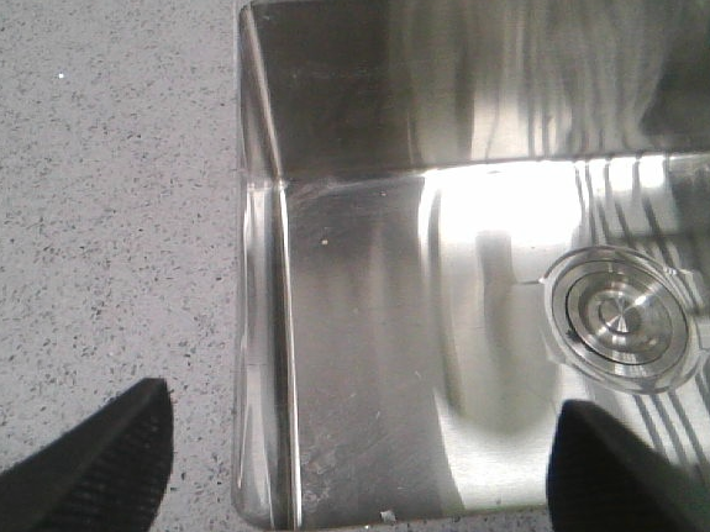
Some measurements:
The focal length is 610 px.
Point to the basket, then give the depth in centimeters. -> This photo doesn't show any basket.
Give me the range from the camera to point [385, 231]. -> It's about 53.9 centimeters away.
Please tell me whether point [227, 98] or point [387, 352] is farther from the camera. -> Looks like point [387, 352].
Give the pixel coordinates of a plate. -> I can't see the plate here.
From where the camera sits, does the speckled countertop at [90, 166] lie nearer than point [622, 389]? -> Yes.
